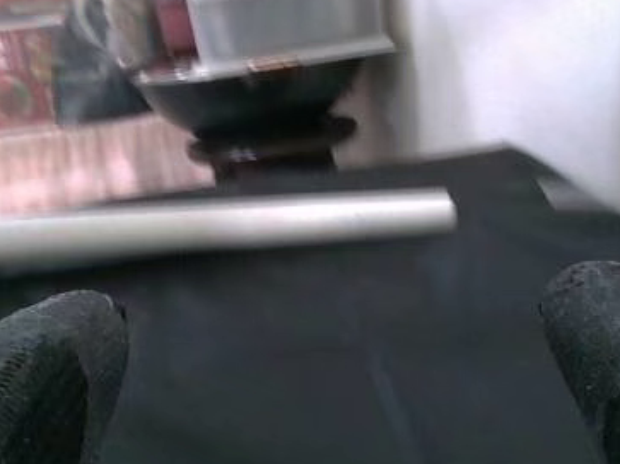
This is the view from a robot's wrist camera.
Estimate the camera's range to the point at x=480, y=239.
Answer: about 48.2 centimeters
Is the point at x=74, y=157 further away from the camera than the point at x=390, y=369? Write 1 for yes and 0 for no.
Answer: 1
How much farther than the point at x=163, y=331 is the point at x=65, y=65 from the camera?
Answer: about 79.5 centimeters
